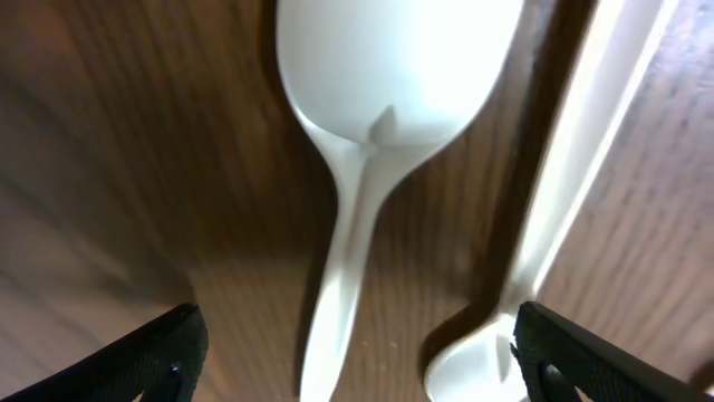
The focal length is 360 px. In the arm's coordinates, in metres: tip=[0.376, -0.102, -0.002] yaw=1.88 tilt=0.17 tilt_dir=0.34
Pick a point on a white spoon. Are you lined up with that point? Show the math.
White spoon: at (391, 63)
Spot straight below the gripper: (353, 308)
Error right in the image ≈ 0.006 m
Error up in the image ≈ 0.067 m
Image right, in the arm's axes = (cos(yaw), sin(yaw)) = (cos(1.88), sin(1.88)) = (-0.304, 0.953)
Image up, in the arm's axes = (-sin(yaw), cos(yaw)) = (-0.953, -0.304)
Move = error right × image right + error up × image up = 0.006 × (-0.304, 0.953) + 0.067 × (-0.953, -0.304) = (-0.066, -0.015) m
Goal = tip + move = (0.376, -0.102) + (-0.066, -0.015) = (0.310, -0.117) m
Distance to move = √((-0.066)² + (-0.015)²) = 0.068 m
Lined up (within 0.02 m)? 0.068 ≥ 0.02, so no
